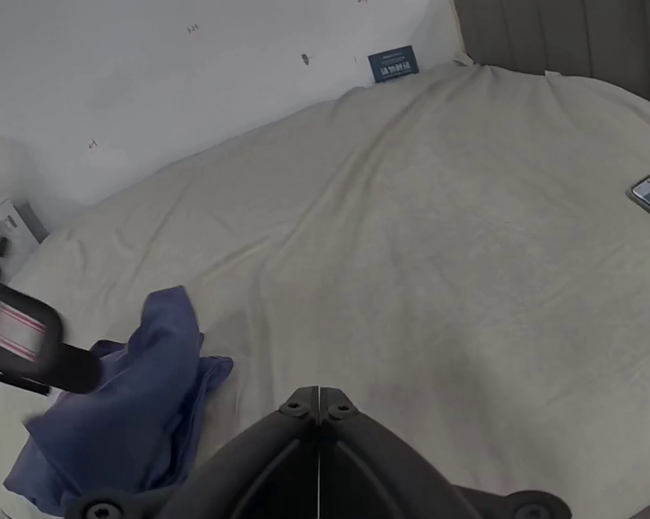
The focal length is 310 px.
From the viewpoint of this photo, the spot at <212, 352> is 26.3 centimeters away.
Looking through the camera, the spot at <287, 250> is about 34.1 centimeters away.
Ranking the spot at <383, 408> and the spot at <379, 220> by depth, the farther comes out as the spot at <379, 220>.
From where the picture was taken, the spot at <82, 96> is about 92.1 centimeters away.
